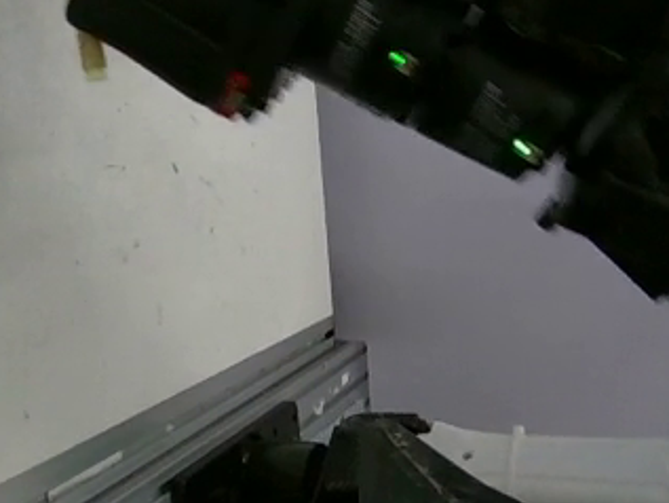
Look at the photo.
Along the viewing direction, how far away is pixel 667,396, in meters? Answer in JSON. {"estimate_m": 0.811}
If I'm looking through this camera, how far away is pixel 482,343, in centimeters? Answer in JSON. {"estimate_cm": 86.1}
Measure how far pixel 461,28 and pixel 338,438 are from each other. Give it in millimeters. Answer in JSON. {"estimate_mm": 349}
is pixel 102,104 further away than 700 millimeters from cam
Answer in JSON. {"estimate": false}
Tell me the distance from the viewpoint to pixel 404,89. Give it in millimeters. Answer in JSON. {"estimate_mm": 332}
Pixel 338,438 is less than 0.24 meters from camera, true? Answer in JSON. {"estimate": false}
